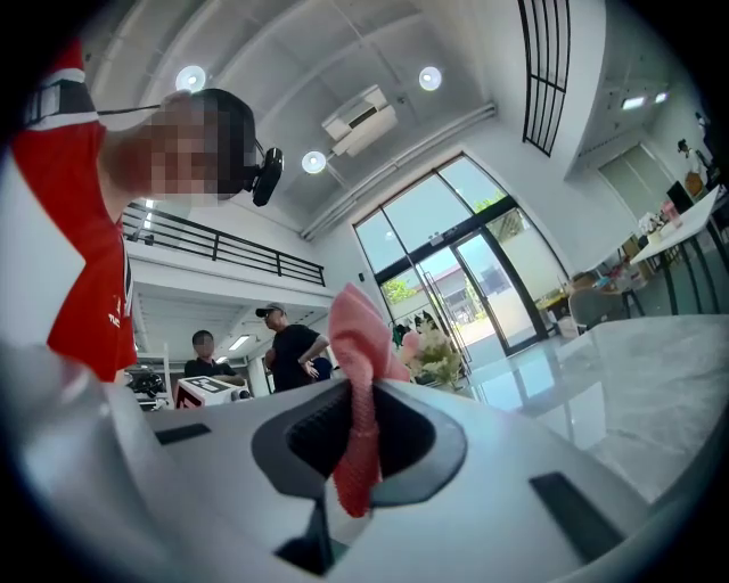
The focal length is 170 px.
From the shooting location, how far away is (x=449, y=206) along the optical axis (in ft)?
10.936

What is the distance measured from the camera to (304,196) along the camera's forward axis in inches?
170.48

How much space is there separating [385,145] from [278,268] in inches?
160.72

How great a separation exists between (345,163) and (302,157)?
109.5cm

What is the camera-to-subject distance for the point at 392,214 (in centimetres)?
399.6

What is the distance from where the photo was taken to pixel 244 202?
3191 millimetres

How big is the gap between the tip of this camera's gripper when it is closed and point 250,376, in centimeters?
795.4

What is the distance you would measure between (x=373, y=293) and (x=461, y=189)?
3.094 m

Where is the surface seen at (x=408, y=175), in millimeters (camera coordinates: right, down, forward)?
(968, -2771, 3539)

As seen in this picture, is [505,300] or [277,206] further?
[277,206]

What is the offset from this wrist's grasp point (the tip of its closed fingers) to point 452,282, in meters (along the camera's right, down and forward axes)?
(1.665, -0.258, 3.030)

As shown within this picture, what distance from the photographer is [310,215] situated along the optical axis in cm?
487.8

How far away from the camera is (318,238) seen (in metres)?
4.718

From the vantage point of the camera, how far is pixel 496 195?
111.42 inches

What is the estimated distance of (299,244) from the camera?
4285mm

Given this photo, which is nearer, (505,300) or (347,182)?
(505,300)

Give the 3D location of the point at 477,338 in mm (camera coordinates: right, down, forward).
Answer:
(2026, 830, 2792)

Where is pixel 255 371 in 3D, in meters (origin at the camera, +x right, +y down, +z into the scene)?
(-4.296, 3.021, 5.636)

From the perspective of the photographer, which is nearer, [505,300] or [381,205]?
[505,300]

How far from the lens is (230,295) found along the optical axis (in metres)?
2.076

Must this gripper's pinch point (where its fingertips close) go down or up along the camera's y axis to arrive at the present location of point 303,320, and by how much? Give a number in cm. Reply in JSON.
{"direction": "down", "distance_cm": 65.5}

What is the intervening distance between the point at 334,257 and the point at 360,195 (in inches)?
66.96

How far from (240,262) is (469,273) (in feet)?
13.753

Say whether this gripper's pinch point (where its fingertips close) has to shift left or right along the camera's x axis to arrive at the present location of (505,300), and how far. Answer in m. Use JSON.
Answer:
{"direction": "right", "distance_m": 2.485}

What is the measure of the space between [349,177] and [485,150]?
3.438 m
